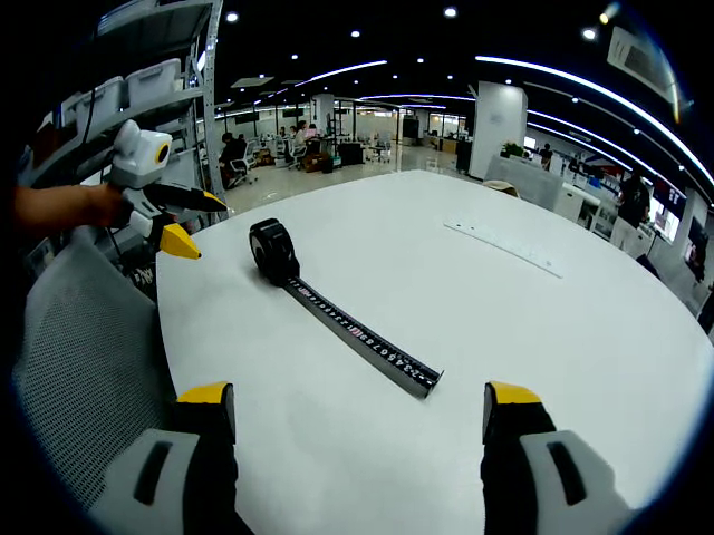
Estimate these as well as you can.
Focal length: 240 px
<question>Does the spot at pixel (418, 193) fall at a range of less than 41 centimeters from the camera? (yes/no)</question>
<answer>no</answer>
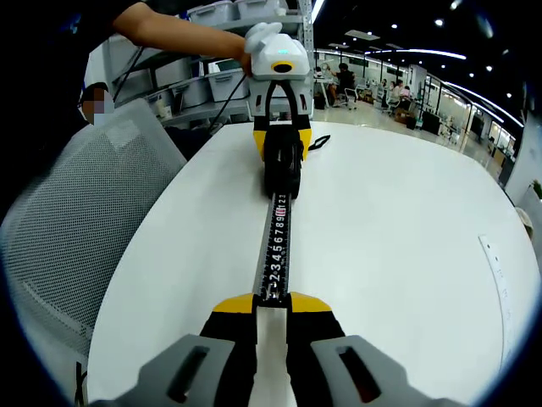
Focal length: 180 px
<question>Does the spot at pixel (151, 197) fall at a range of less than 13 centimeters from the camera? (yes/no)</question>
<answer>no</answer>
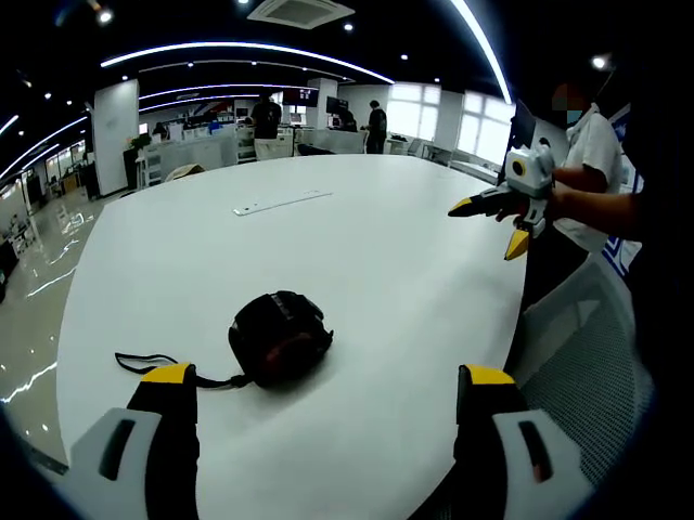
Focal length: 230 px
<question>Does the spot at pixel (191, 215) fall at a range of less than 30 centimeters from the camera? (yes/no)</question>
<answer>no</answer>
